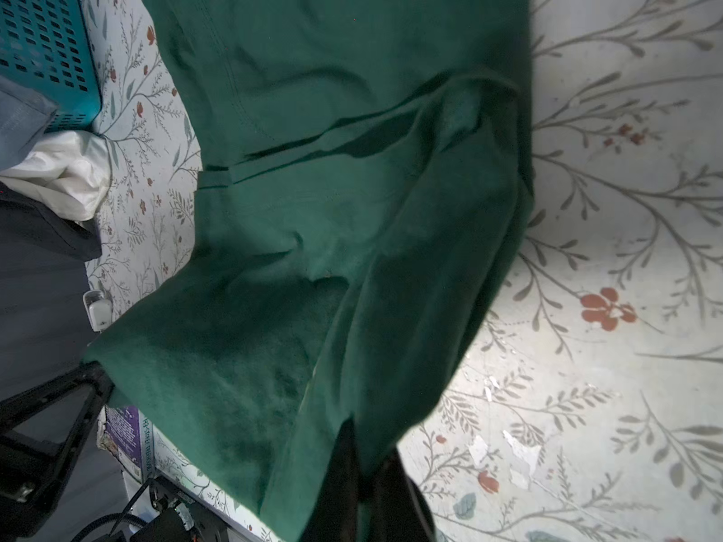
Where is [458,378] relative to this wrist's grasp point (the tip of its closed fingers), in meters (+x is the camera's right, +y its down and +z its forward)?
(0.056, 0.011, 0.084)

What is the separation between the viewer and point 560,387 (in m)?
0.149

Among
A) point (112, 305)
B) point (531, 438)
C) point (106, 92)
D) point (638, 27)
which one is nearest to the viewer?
point (638, 27)

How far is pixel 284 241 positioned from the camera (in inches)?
8.19

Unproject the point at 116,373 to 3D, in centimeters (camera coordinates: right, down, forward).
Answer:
(-15.1, 5.9, 19.3)

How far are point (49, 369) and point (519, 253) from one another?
79.0cm

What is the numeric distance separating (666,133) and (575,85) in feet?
0.124

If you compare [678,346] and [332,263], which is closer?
[678,346]

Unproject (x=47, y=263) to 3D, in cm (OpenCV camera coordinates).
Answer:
(-57.8, -1.3, 57.3)

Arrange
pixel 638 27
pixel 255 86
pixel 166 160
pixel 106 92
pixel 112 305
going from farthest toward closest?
pixel 112 305
pixel 106 92
pixel 166 160
pixel 255 86
pixel 638 27

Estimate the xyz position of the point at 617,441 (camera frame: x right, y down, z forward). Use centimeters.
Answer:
(11.8, 7.4, 13.9)

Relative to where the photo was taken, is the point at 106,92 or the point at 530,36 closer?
the point at 530,36

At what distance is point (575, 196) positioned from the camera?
0.132m

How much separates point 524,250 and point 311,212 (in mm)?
120

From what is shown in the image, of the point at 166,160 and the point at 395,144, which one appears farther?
the point at 166,160

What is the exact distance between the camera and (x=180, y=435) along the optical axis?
0.178 meters

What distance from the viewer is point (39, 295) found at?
562 millimetres

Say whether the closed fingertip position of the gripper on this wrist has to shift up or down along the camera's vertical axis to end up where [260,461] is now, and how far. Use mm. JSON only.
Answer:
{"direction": "down", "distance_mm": 46}

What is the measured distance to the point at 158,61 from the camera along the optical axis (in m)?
0.305

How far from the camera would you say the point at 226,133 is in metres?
0.232

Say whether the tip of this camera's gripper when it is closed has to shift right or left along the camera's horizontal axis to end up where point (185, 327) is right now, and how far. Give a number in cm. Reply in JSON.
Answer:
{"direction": "left", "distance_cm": 11.2}

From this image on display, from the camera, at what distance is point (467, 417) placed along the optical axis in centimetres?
18.0

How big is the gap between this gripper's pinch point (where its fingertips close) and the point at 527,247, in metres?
0.112

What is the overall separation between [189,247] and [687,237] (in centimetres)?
38.0

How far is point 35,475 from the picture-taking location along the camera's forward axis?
185 millimetres

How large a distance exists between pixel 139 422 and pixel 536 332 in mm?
550

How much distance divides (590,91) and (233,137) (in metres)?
0.219
